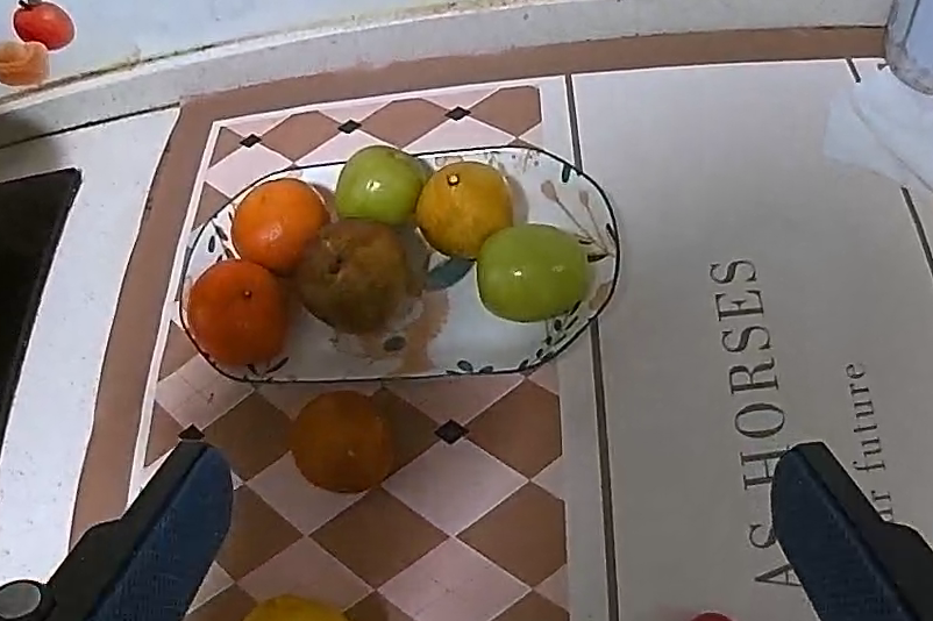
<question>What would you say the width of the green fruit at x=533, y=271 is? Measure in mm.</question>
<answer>59 mm</answer>
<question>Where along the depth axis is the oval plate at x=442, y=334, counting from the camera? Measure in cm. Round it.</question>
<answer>42 cm</answer>
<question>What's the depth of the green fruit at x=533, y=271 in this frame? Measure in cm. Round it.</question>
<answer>37 cm</answer>
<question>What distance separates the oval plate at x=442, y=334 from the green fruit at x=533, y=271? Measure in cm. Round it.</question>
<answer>8 cm</answer>
